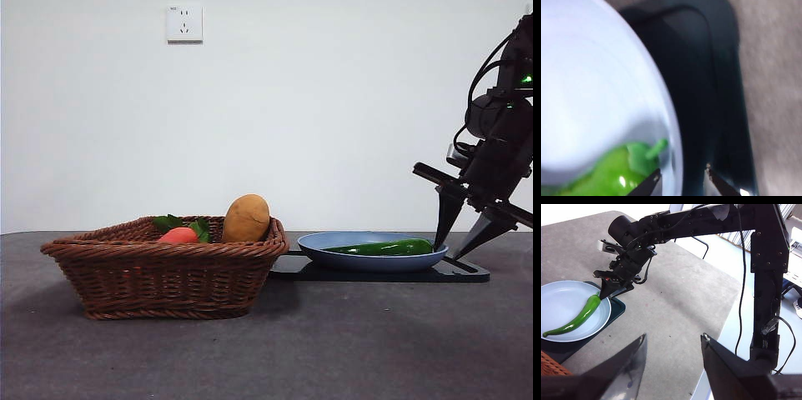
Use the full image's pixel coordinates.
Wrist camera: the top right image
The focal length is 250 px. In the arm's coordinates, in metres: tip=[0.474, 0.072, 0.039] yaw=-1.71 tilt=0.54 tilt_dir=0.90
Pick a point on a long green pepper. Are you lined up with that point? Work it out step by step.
Long green pepper: at (586, 189)
Where the gripper would land: (683, 175)
Gap right in the picture ≈ -0.052 m
Gap up in the picture ≈ -0.011 m
Picture right, in the arm's axes = (cos(yaw), sin(yaw)) = (cos(-1.71), sin(-1.71)) = (-0.139, -0.990)
Picture up, in the arm's axes = (-sin(yaw), cos(yaw)) = (0.990, -0.139)
Move = gap right × picture right + gap up × picture up = -0.052 × (-0.139, -0.990) + (-0.011) × (0.990, -0.139) = (-0.004, 0.053) m
New position = tip + move = (0.474, 0.072) + (-0.004, 0.053) = (0.470, 0.125) m
Length of the move = √((-0.004)² + 0.053²) = 0.053 m
Lined up (within 0.02 m)? 0.053 ≥ 0.02, so no
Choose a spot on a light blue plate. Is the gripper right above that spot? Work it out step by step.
Light blue plate: at (569, 79)
Where the gripper would land: (683, 175)
Gap right in the picture ≈ -0.087 m
Gap up in the picture ≈ 0.053 m
Picture right, in the arm's axes = (cos(yaw), sin(yaw)) = (cos(-1.71), sin(-1.71)) = (-0.139, -0.990)
Picture up, in the arm's axes = (-sin(yaw), cos(yaw)) = (0.990, -0.139)
Move = gap right × picture right + gap up × picture up = -0.087 × (-0.139, -0.990) + 0.053 × (0.990, -0.139) = (0.065, 0.079) m
New position = tip + move = (0.474, 0.072) + (0.065, 0.079) = (0.539, 0.151) m
Length of the move = √(0.065² + 0.079²) = 0.102 m
Lined up (within 0.02 m)? 0.102 ≥ 0.02, so no
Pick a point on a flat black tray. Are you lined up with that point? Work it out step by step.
Flat black tray: at (718, 106)
Where the gripper would land: (683, 175)
Gap right in the picture ≈ 0.014 m
Gap up in the picture ≈ 0.037 m
Picture right, in the arm's axes = (cos(yaw), sin(yaw)) = (cos(-1.71), sin(-1.71)) = (-0.139, -0.990)
Picture up, in the arm's axes = (-sin(yaw), cos(yaw)) = (0.990, -0.139)
Move = gap right × picture right + gap up × picture up = 0.014 × (-0.139, -0.990) + 0.037 × (0.990, -0.139) = (0.035, -0.019) m
New position = tip + move = (0.474, 0.072) + (0.035, -0.019) = (0.509, 0.053) m
Length of the move = √(0.035² + (-0.019)²) = 0.040 m
Lined up (within 0.02 m)? 0.040 ≥ 0.02, so no
